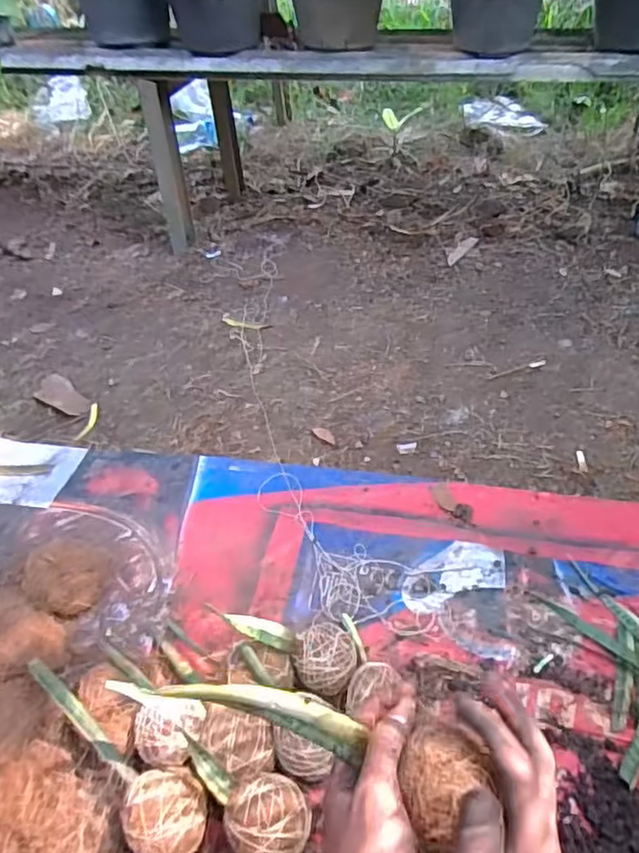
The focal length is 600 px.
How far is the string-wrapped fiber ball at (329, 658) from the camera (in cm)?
66.0
